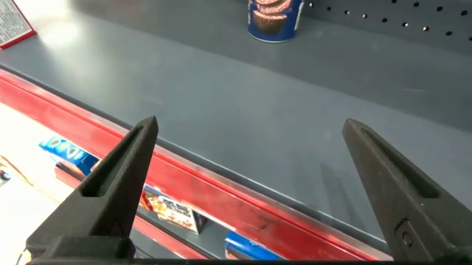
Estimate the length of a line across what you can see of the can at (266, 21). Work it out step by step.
Physical size: about 6.5 cm
Edge pixels: (248, 21), (298, 21)
Size in the image = 298 - 248 = 50 px
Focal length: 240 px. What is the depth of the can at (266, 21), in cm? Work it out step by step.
Depth = focal length * physical size / size in the image = 240 * 6.5 / 50 = 31.2 cm
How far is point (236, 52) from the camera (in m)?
0.315
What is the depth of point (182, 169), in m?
0.211
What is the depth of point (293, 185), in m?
0.200
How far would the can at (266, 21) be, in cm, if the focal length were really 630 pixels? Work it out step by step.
Depth = focal length * physical size / size in the image = 630 * 6.5 / 50 = 81.9 cm
